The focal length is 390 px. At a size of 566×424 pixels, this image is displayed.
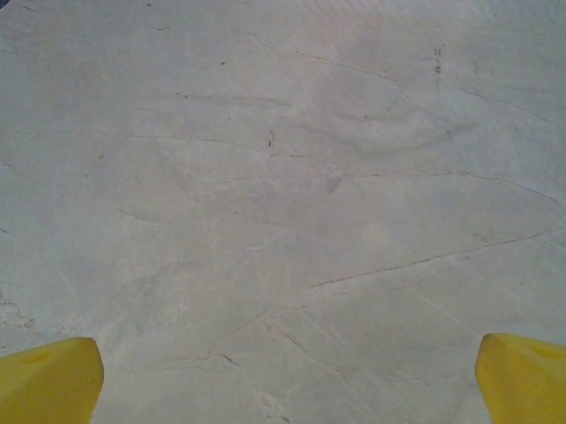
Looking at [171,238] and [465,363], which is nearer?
[465,363]

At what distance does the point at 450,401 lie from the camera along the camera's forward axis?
0.122 m

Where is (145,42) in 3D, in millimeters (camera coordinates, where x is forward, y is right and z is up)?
(254, -91, 112)

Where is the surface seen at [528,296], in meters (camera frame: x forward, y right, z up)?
(0.142, 0.091, -0.032)

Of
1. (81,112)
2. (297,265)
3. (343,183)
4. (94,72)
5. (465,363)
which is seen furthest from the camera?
(94,72)

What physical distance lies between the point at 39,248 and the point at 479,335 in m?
0.176

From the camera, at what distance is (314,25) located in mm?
261

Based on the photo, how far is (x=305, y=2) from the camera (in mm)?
281

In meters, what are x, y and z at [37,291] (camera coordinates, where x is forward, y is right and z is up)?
(0.150, -0.096, -0.031)

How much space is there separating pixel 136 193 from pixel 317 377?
113 mm

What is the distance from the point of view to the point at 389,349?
0.132 m

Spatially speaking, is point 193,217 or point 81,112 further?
point 81,112

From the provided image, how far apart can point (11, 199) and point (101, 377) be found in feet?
0.411

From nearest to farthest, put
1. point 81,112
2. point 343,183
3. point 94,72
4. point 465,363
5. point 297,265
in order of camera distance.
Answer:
point 465,363
point 297,265
point 343,183
point 81,112
point 94,72

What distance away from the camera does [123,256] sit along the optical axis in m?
0.158

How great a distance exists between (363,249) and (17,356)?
0.117m

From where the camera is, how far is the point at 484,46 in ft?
0.789

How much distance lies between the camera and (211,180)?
7.13 inches

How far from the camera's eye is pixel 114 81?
229mm

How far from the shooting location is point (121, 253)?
15.9cm

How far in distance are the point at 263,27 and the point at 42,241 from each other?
0.191m

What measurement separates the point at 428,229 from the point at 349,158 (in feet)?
0.167

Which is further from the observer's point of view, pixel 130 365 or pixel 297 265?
pixel 297 265
